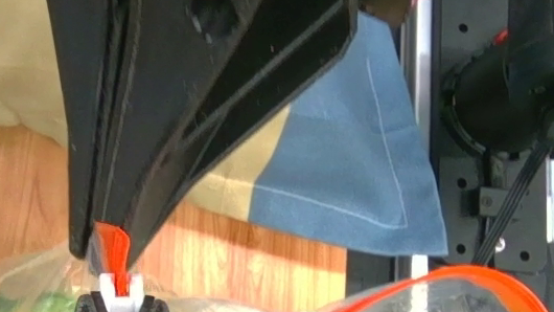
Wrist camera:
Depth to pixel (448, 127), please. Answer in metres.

0.446m

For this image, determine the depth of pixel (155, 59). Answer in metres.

0.115m

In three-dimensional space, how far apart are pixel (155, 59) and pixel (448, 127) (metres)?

0.353m

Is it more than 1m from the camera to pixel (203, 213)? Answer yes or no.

no

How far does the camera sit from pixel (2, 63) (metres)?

0.298m

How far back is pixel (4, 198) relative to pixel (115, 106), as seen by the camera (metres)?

0.240m

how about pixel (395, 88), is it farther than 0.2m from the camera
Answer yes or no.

yes

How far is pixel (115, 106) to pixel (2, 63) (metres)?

0.199m

